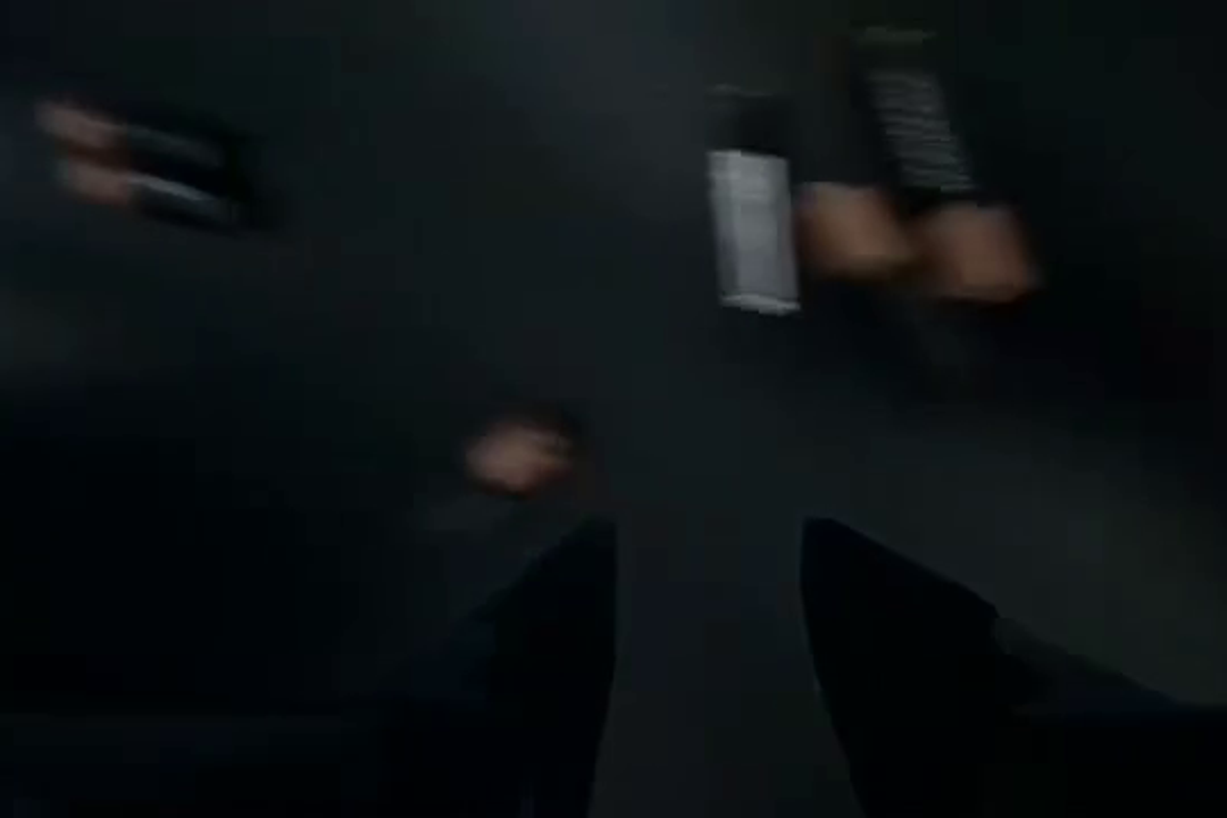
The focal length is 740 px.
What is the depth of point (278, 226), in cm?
21.4
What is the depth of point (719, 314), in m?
0.169
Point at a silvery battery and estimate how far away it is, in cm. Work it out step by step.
Position in the image: (746, 155)
Opposite edges: (742, 92), (759, 309)
Size in the image = √((759 − 742)² + (309 − 92)²) = 218 px
Physical size ≈ 4.6 cm
Distance from the camera = focal length × physical size / size in the image = 740 × 4.6 / 218 = 15.6 cm
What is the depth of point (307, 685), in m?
0.269
